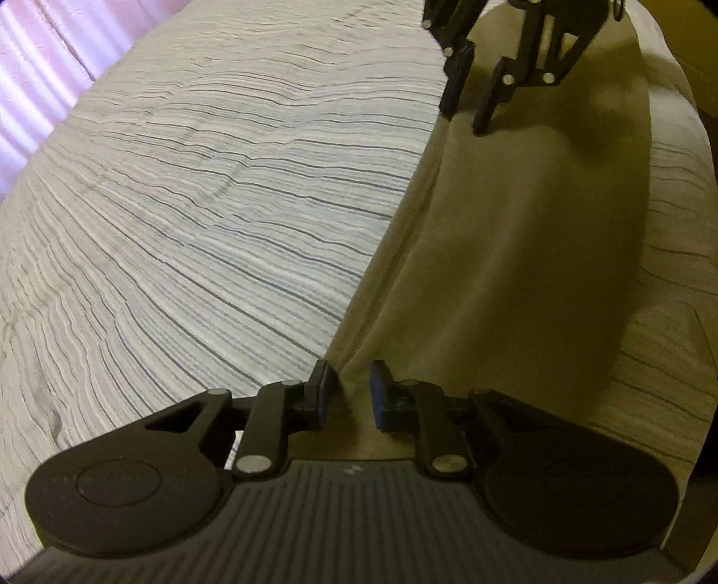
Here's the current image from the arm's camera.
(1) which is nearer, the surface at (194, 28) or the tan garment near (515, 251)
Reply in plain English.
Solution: Weighing the surface at (194, 28) against the tan garment near (515, 251) for camera distance, the nearer is the tan garment near (515, 251).
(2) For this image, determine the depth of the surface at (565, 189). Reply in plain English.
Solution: Seen from the camera, the surface at (565, 189) lies at a depth of 15.6 cm.
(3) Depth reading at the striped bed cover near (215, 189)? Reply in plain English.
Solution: Measured from the camera, the striped bed cover near (215, 189) is 25.3 cm away.
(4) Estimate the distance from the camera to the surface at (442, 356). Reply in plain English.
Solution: The distance from the camera to the surface at (442, 356) comes out to 14.5 cm.
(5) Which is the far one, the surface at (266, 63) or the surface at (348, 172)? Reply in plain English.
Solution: Of the surface at (266, 63) and the surface at (348, 172), the one farther from the camera is the surface at (266, 63).
